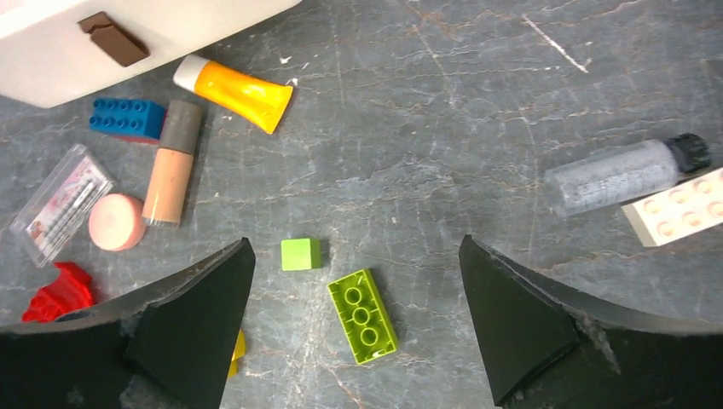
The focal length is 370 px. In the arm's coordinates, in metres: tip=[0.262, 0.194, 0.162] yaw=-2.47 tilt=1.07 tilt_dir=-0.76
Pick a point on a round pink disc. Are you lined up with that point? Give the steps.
Round pink disc: pixel (116, 229)
Where the gripper would land if it went straight down: (404, 257)
Offset right in the picture: about -0.268 m
Offset up in the picture: about 0.026 m
Picture right, in the arm's axes = (cos(yaw), sin(yaw)) = (cos(-2.47), sin(-2.47)) = (-0.783, -0.622)
Picture up, in the arm's axes = (-sin(yaw), cos(yaw)) = (0.622, -0.783)
Move = offset right * picture right + offset up * picture up = -0.268 * (-0.783, -0.622) + 0.026 * (0.622, -0.783) = (0.226, 0.146) m
New position = tip + move = (0.262, 0.194) + (0.226, 0.146) = (0.488, 0.340) m
Length of the move = sqrt(0.226^2 + 0.146^2) = 0.269 m
Lined up (within 0.02 m)? 0.269 >= 0.02, so no
